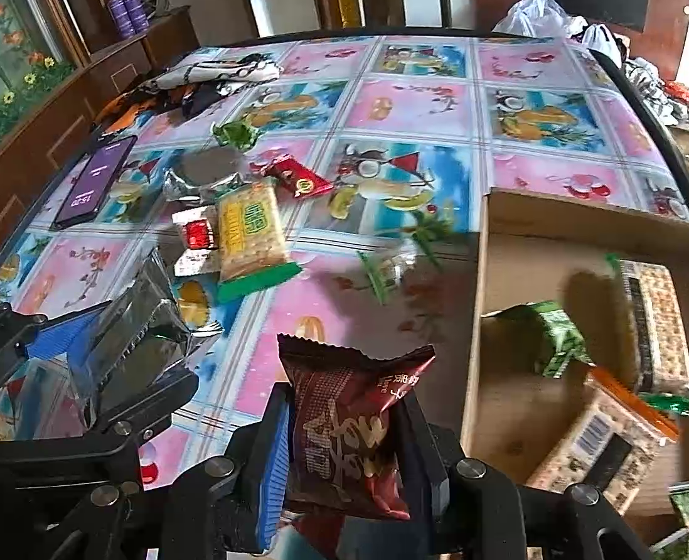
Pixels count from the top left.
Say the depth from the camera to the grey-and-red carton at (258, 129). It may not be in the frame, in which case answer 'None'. None
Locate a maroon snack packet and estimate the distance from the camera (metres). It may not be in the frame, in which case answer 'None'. (351, 437), 0.097 metres
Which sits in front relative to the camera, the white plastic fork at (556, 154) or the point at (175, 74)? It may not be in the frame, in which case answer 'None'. None
